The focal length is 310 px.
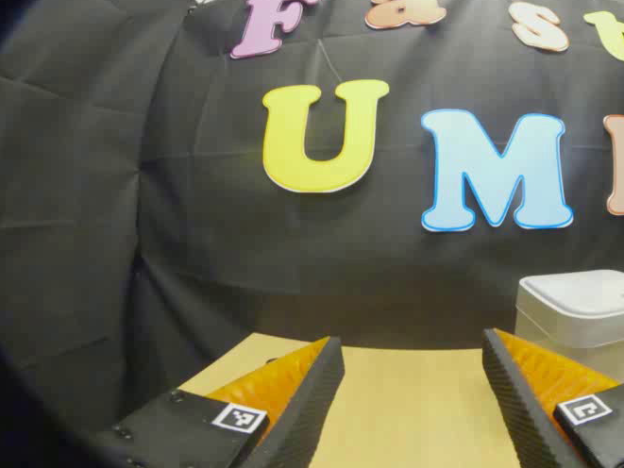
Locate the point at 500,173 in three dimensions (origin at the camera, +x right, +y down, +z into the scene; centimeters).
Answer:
(45.9, -16.9, 62.2)

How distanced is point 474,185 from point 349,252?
1.210ft

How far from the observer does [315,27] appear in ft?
2.460

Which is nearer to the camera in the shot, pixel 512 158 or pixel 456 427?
pixel 456 427

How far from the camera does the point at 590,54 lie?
1.593ft

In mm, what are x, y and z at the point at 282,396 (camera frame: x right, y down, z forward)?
(-16, 68, 97)

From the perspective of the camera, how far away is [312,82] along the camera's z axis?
761mm

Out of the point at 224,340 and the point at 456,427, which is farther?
the point at 224,340

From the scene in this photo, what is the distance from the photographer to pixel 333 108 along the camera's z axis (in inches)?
29.49

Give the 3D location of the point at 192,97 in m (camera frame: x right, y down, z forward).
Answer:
(-0.444, -0.490, 0.879)

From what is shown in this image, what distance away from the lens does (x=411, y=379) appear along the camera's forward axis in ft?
1.965

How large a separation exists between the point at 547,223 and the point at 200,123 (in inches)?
41.98

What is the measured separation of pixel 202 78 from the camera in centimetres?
86.7

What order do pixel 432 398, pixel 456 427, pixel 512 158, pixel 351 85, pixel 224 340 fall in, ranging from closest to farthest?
pixel 456 427 < pixel 432 398 < pixel 512 158 < pixel 351 85 < pixel 224 340

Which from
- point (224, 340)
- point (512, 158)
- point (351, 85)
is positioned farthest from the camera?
point (224, 340)

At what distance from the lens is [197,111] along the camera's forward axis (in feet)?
2.864

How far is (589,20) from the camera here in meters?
0.451

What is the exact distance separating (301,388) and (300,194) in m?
0.709

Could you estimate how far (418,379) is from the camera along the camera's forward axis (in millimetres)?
594

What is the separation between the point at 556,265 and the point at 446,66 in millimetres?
705

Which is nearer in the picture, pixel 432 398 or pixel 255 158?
pixel 432 398

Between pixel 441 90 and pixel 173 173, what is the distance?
862mm

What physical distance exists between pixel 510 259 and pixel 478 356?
0.311 meters
